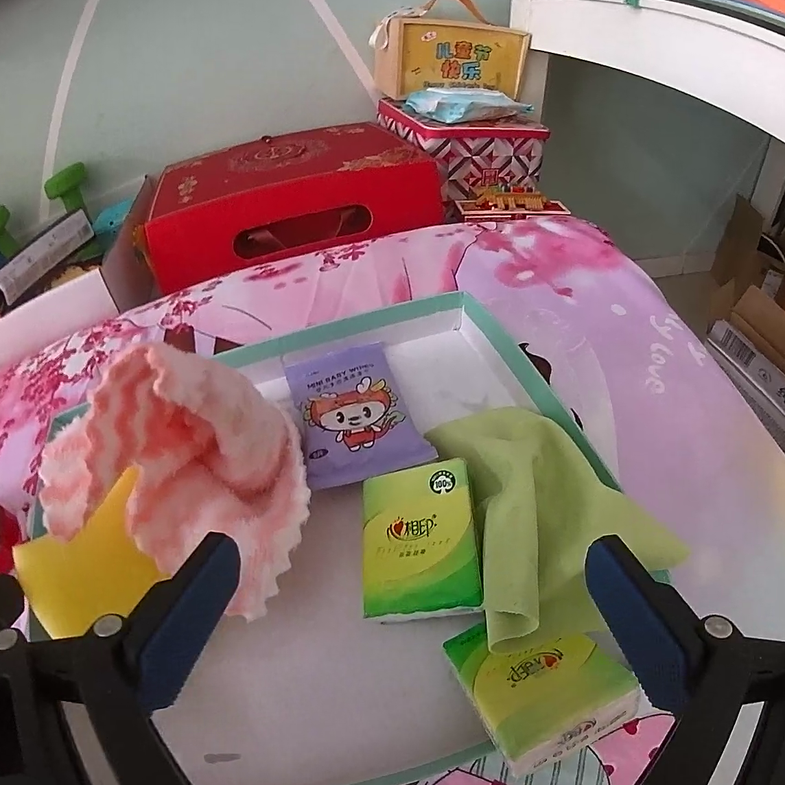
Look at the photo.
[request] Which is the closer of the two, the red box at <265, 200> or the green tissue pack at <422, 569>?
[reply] green tissue pack
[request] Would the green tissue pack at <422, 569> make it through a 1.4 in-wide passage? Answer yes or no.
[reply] no
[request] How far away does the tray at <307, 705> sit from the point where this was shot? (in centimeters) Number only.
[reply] 14.5
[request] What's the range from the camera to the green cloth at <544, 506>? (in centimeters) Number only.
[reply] 14.8
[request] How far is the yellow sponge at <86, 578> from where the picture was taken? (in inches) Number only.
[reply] 4.8
